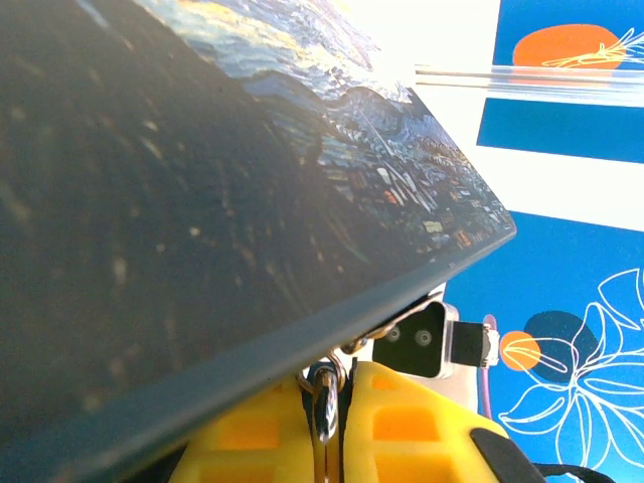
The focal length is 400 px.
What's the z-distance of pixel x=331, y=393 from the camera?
7.6 cm
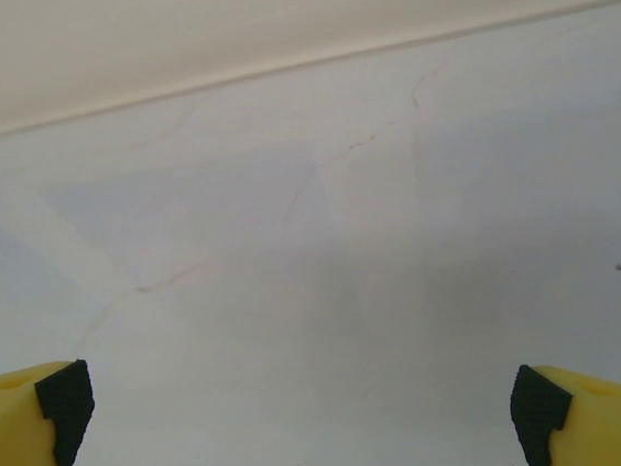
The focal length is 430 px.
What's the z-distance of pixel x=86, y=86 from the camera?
47.7 cm
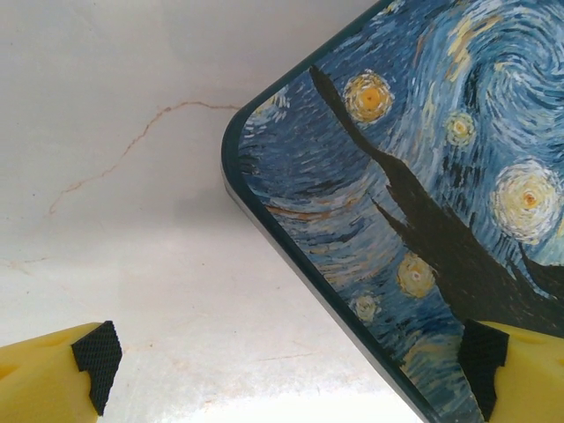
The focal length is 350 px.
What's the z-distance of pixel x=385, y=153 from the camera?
9.8 cm
